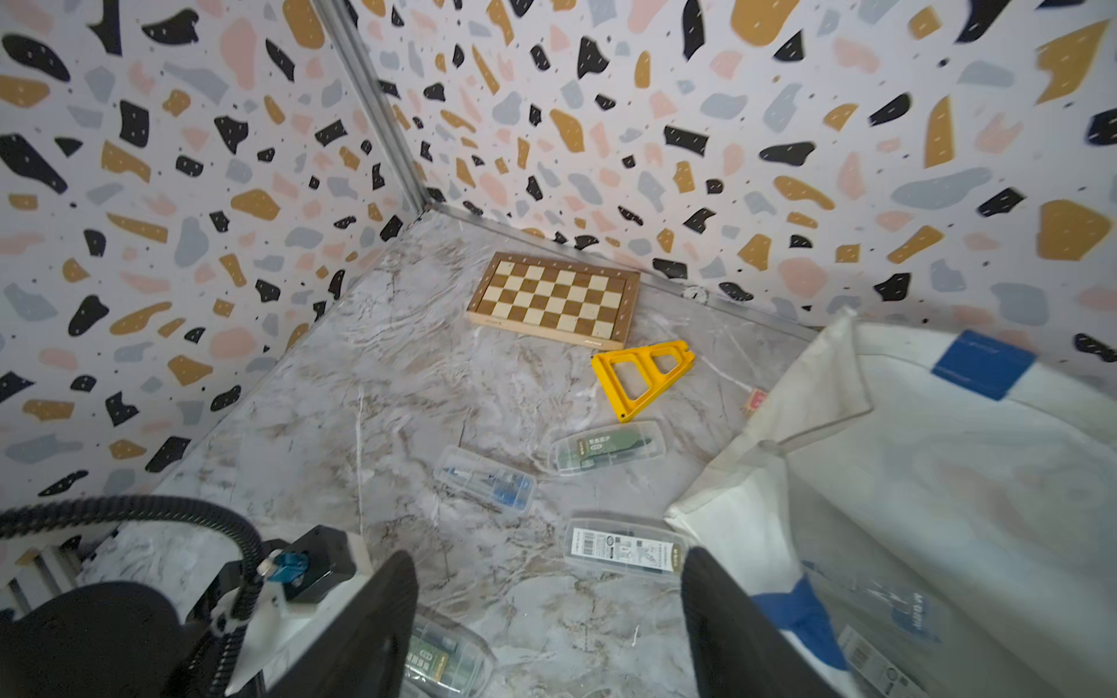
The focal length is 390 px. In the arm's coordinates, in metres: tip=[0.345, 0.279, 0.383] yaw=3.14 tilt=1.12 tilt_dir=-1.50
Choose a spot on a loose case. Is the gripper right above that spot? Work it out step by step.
Loose case: pixel (625, 547)
Spot straight below the gripper: (605, 640)
Gap right in the image ~ 0.027 m
Gap up in the image ~ 0.072 m
Image right, in the arm's axes = (cos(yaw), sin(yaw)) = (cos(3.14), sin(3.14)) = (-1.000, 0.002)
Image up, in the arm's axes = (-sin(yaw), cos(yaw)) = (-0.002, -1.000)
Move = gap right * image right + gap up * image up = 0.027 * (-1.000, 0.002) + 0.072 * (-0.002, -1.000) = (-0.027, -0.072) m
New position = tip + move = (0.345, 0.279) + (-0.027, -0.072) = (0.318, 0.207) m
Length of the move = sqrt((-0.027)**2 + (-0.072)**2) = 0.077 m
Lined up (within 0.02 m)? 0.077 >= 0.02, so no
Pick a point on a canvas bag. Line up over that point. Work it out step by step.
Canvas bag: pixel (967, 472)
Spot straight below the gripper: (605, 640)
Gap right in the image ~ 0.293 m
Gap up in the image ~ 0.094 m
Image right, in the arm's axes = (cos(yaw), sin(yaw)) = (cos(3.14), sin(3.14)) = (-1.000, 0.002)
Image up, in the arm's axes = (-sin(yaw), cos(yaw)) = (-0.002, -1.000)
Move = gap right * image right + gap up * image up = 0.293 * (-1.000, 0.002) + 0.094 * (-0.002, -1.000) = (-0.293, -0.093) m
New position = tip + move = (0.345, 0.279) + (-0.293, -0.093) = (0.052, 0.186) m
Length of the move = sqrt((-0.293)**2 + (-0.093)**2) = 0.307 m
Lined up to begin with (within 0.02 m)? 0.307 >= 0.02, so no
